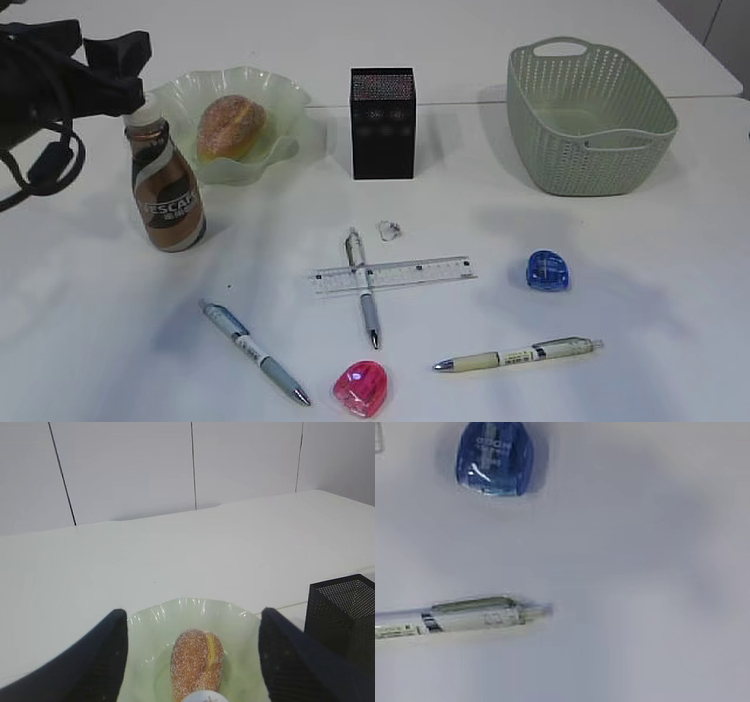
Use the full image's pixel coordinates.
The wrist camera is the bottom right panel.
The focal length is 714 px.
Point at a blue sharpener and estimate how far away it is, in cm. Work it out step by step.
Pixel: (494, 451)
Edges: (457, 452), (533, 452)
Apparent span = 533 − 457 = 76 px
True span ≈ 3.8 cm
Distance from the camera = focal length × true span / apparent span = 714 × 3.8 / 76 = 35.7 cm
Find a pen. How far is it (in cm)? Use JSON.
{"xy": [410, 625], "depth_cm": 36.7}
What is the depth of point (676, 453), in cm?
36.0
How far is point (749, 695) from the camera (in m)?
0.352
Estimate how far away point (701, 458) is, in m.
0.358
